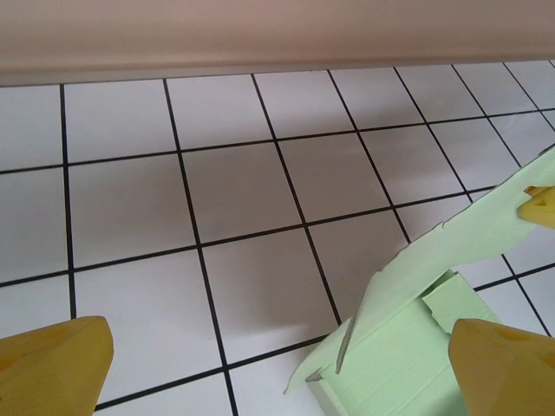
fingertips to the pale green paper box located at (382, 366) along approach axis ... 5 in
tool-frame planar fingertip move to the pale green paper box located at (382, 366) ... right: 3 in, down: 7 in
